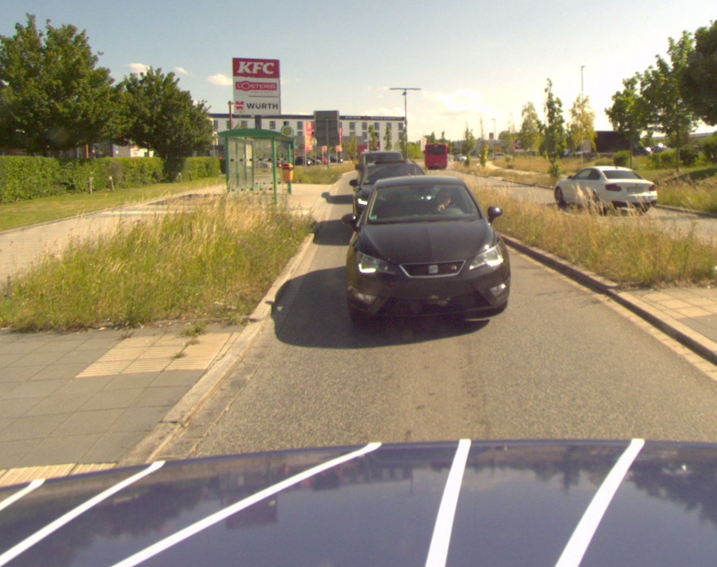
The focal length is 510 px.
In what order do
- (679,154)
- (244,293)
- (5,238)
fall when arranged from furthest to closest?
(679,154) → (5,238) → (244,293)

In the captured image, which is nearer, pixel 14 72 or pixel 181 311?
pixel 181 311

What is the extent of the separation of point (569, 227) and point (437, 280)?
4.53 meters

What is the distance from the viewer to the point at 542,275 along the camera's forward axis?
736 centimetres

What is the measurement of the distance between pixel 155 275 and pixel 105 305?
1185 millimetres

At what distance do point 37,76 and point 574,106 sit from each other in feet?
116

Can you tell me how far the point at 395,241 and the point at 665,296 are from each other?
10.5ft

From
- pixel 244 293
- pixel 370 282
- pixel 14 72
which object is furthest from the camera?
pixel 14 72

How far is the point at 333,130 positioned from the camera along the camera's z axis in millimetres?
50813

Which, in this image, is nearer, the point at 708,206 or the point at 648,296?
the point at 648,296

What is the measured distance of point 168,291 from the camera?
6909 millimetres

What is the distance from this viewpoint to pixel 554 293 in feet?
20.7

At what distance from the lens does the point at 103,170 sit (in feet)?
77.5

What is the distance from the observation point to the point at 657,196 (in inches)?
491

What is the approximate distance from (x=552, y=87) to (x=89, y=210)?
22.8 meters

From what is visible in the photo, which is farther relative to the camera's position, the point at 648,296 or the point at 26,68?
the point at 26,68

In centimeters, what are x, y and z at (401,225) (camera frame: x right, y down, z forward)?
(64, -78, 688)

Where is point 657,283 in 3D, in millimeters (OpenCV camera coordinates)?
(3493, 48, 5474)

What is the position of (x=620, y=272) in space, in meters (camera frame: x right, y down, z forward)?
(3.08, -0.08, 5.55)

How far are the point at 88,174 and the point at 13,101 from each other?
378 centimetres

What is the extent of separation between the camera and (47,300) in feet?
17.6

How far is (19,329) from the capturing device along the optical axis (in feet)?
19.1

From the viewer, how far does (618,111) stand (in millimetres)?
30054
